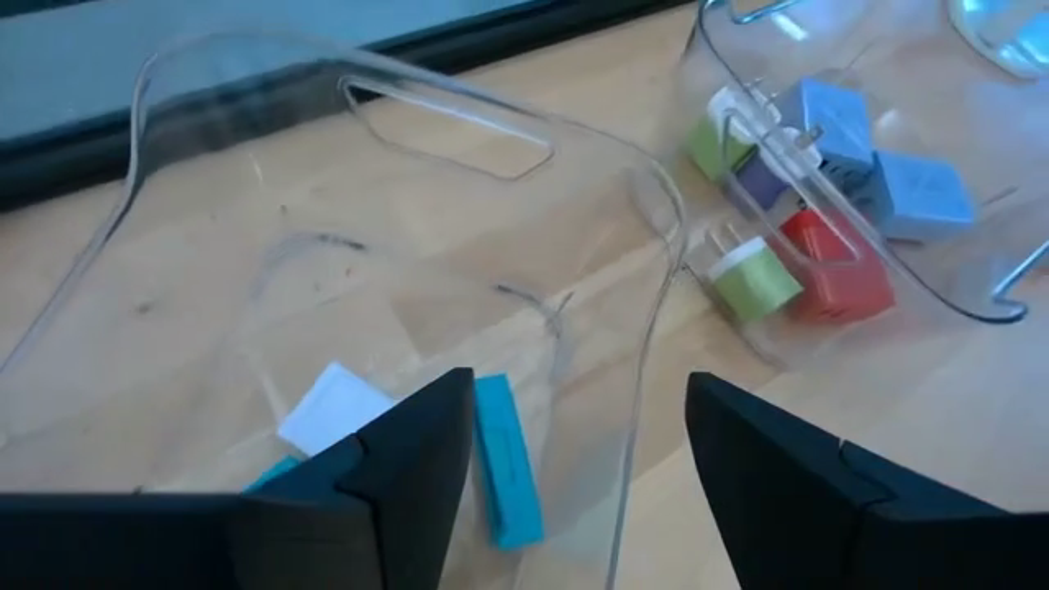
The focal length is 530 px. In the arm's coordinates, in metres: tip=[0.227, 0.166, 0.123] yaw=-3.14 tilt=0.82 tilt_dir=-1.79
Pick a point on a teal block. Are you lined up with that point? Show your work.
Teal block: at (505, 459)
Where the gripper would land if it went straight down: (492, 467)
Gap right in the image ≈ 0.005 m
Gap up in the image ≈ 0.003 m
Image right, in the arm's axes = (cos(yaw), sin(yaw)) = (cos(-3.14), sin(-3.14)) = (-1.000, -0.002)
Image up, in the arm's axes = (-sin(yaw), cos(yaw)) = (0.002, -1.000)
Move = gap right · image right + gap up · image up = 0.005 · (-1.000, -0.002) + 0.003 · (0.002, -1.000) = (-0.005, -0.003) m
New position = tip + move = (0.227, 0.166) + (-0.005, -0.003) = (0.222, 0.163) m
Distance to move = √((-0.005)² + (-0.003)²) = 0.006 m
Lined up (within 0.02 m)? 0.006 < 0.02, so yes
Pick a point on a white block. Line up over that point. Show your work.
White block: at (331, 407)
Where the gripper would land if it went straight down: (492, 467)
Gap right in the image ≈ -0.066 m
Gap up in the image ≈ 0.026 m
Image right, in the arm's axes = (cos(yaw), sin(yaw)) = (cos(-3.14), sin(-3.14)) = (-1.000, -0.002)
Image up, in the arm's axes = (-sin(yaw), cos(yaw)) = (0.002, -1.000)
Move = gap right · image right + gap up · image up = -0.066 · (-1.000, -0.002) + 0.026 · (0.002, -1.000) = (0.066, -0.026) m
New position = tip + move = (0.227, 0.166) + (0.066, -0.026) = (0.293, 0.140) m
Distance to move = √(0.066² + (-0.026)²) = 0.071 m
Lined up before the move (within 0.02 m)? 0.071 ≥ 0.02, so no
